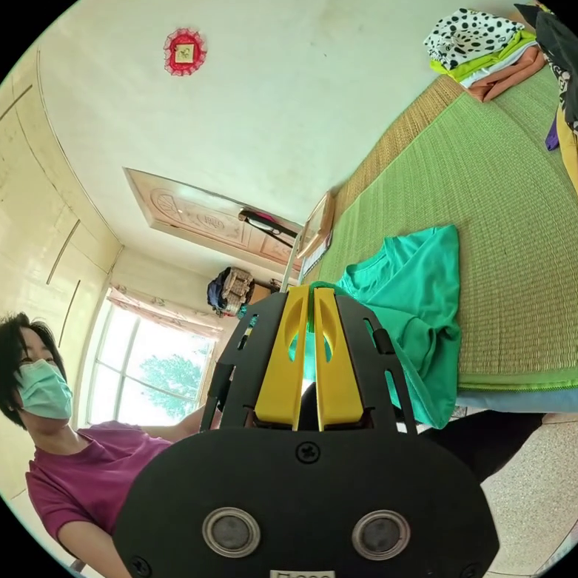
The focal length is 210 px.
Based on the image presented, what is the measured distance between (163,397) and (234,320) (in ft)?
6.414

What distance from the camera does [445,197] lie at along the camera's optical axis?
0.372 m

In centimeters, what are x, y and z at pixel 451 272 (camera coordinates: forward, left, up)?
(30.4, -29.5, 3.2)

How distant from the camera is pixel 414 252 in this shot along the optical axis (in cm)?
43.5

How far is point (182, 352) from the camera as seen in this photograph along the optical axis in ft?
10.658

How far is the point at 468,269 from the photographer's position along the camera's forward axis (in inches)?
10.99

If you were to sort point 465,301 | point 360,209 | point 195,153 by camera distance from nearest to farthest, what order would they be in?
1. point 465,301
2. point 360,209
3. point 195,153

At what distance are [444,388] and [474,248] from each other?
0.252 metres

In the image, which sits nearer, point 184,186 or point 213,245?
point 184,186

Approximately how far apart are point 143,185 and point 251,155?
1297 millimetres

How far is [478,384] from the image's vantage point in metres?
0.195

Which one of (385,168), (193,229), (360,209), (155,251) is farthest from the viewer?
(155,251)

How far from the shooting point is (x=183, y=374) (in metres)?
3.177

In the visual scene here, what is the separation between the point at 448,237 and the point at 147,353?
4.158 metres

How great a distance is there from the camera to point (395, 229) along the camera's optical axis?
0.551m

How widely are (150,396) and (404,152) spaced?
4.440m

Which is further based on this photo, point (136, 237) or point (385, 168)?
point (136, 237)

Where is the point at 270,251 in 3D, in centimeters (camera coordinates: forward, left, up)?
(238.4, 21.8, 43.7)

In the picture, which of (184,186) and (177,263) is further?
(177,263)

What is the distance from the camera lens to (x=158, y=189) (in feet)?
5.466

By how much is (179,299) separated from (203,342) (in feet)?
2.712

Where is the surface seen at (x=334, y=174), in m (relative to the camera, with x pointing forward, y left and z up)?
(1.116, -0.263, 0.689)

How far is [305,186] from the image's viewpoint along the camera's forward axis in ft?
4.224
